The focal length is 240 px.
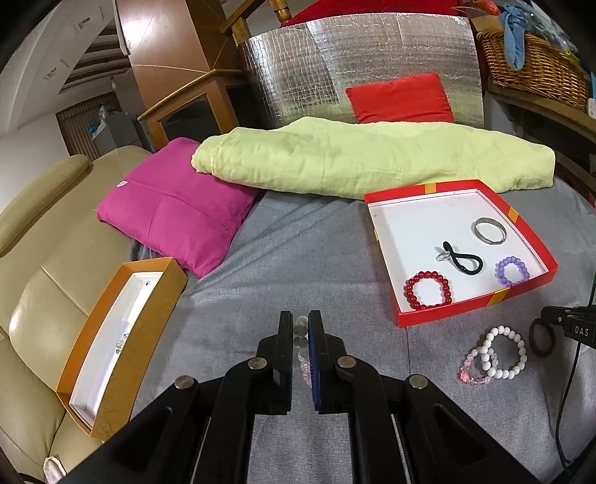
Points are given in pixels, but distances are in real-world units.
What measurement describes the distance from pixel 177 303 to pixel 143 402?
0.198m

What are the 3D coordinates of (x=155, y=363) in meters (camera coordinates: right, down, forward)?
(-0.231, 0.192, 0.287)

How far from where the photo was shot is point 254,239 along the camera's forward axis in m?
0.453

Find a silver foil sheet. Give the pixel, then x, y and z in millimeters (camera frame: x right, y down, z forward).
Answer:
[357,60], at (243, -752, 724)

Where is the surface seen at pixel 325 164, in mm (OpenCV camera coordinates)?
(53, -149, 427)

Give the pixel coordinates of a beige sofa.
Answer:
(37,300)

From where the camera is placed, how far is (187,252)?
413 mm

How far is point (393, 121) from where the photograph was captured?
76.1 cm

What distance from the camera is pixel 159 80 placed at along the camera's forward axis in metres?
0.682

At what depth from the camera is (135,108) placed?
3242 millimetres

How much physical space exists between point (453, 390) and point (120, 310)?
566 mm

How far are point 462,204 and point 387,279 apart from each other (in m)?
0.237

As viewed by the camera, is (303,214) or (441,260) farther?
(303,214)

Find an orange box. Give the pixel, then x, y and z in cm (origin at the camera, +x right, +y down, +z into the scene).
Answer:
(159, 300), at (-24.3, 9.9, 34.7)

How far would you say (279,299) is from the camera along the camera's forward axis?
32.1 cm

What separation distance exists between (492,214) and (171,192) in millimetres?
649

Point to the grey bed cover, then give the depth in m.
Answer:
(296, 270), 0.354 m

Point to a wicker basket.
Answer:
[532, 64]

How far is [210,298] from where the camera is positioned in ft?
1.185

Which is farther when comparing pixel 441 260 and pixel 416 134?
pixel 416 134

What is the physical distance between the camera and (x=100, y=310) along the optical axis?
1.154 ft

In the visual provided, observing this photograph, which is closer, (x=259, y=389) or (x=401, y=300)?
(x=259, y=389)
